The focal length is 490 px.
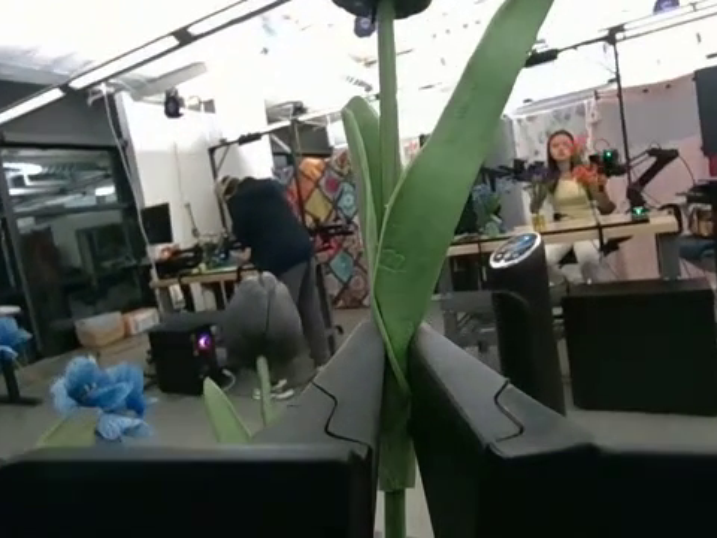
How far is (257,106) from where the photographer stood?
4.757 meters

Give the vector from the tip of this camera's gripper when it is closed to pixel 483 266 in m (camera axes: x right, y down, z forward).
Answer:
(0.674, -0.031, 2.548)

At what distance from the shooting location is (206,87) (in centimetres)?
468.5

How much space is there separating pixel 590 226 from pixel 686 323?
610 mm

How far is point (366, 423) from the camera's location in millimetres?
63

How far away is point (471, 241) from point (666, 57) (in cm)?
186.3

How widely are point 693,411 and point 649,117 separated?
1754mm

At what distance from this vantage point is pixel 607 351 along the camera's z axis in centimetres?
227.4

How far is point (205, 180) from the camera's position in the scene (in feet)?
15.228

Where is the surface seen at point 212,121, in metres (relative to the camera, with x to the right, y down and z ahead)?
(-1.408, -1.425, 4.643)

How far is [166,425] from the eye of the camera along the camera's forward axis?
2.896 m

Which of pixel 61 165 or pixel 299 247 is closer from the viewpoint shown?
pixel 299 247

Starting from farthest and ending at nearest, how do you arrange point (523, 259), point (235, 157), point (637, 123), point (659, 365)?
1. point (235, 157)
2. point (637, 123)
3. point (659, 365)
4. point (523, 259)

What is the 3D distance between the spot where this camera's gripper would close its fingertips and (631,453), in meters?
0.072

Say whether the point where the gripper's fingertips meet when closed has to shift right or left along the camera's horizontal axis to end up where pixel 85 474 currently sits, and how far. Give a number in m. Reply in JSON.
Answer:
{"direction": "left", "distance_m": 0.029}

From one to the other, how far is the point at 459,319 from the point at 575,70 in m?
1.831

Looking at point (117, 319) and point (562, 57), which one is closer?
point (562, 57)

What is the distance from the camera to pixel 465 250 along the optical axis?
2.581 metres

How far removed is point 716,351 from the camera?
6.778 feet

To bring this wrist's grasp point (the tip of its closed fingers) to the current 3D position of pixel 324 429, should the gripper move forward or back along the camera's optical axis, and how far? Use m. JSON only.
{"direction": "back", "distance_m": 0.048}

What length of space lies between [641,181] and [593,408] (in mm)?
1304

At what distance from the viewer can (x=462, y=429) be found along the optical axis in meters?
0.069

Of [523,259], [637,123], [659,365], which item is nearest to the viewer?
[523,259]

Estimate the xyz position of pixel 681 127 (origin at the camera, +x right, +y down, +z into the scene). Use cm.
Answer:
(194.5, -84.9, 287.3)

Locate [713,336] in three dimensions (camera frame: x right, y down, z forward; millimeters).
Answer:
(1523, 291, 2062)

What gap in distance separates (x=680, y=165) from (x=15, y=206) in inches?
208.16

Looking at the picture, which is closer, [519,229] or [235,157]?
[519,229]
